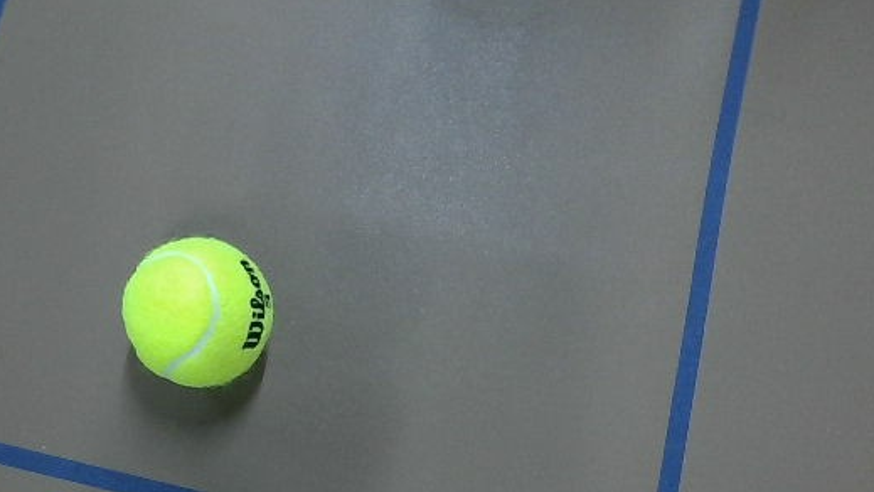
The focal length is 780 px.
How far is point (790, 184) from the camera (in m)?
0.403
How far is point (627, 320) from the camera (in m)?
0.393
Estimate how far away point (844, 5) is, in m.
0.420
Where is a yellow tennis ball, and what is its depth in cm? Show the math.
Location: (197, 305)
Endpoints: (123, 312), (273, 312)
Size in pixels = 273 − 123 = 150 px
True size ≈ 6.6 cm
Depth = focal length × true size / size in pixels = 780 × 6.6 / 150 = 34.3 cm
